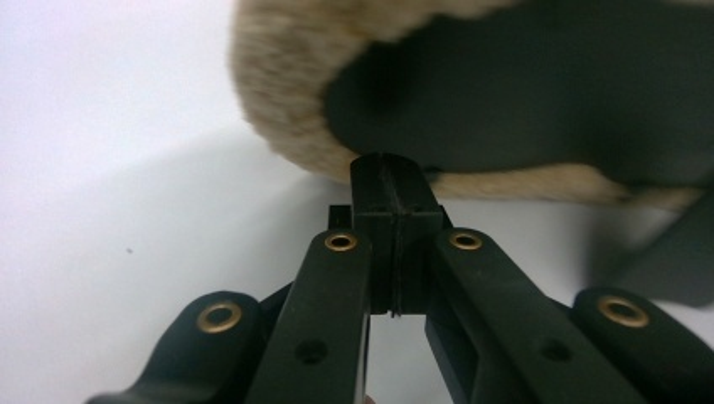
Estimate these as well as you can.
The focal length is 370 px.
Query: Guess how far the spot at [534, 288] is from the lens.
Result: The camera is 2.4 inches from the spot at [534, 288].
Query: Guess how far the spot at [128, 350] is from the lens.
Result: The camera is 4.4 inches from the spot at [128, 350].
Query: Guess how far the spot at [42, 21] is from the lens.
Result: The camera is 6.9 inches from the spot at [42, 21].
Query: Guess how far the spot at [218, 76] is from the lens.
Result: The camera is 6.7 inches from the spot at [218, 76].
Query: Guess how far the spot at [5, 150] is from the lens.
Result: The camera is 5.5 inches from the spot at [5, 150].
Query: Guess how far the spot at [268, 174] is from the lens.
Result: The camera is 5.8 inches from the spot at [268, 174].
